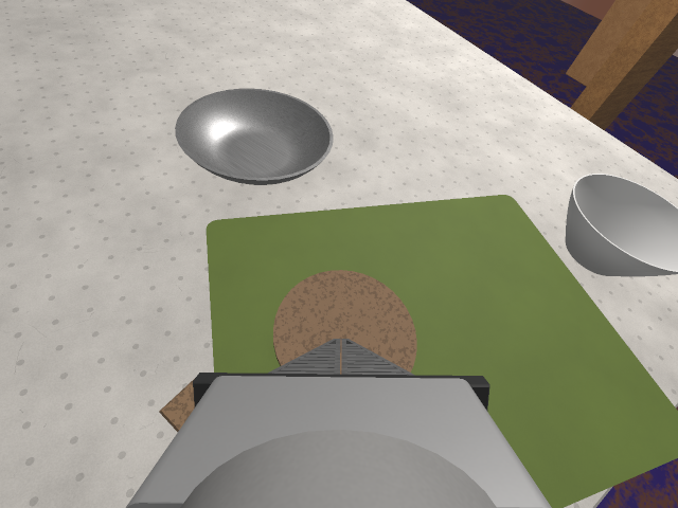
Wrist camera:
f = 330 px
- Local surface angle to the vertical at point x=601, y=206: 31°
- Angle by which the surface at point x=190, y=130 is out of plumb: 38°
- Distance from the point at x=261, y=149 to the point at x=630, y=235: 35.0 centimetres
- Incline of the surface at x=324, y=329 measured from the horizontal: 0°
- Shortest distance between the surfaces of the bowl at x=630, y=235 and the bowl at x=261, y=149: 20.3 centimetres
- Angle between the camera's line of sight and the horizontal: 52°
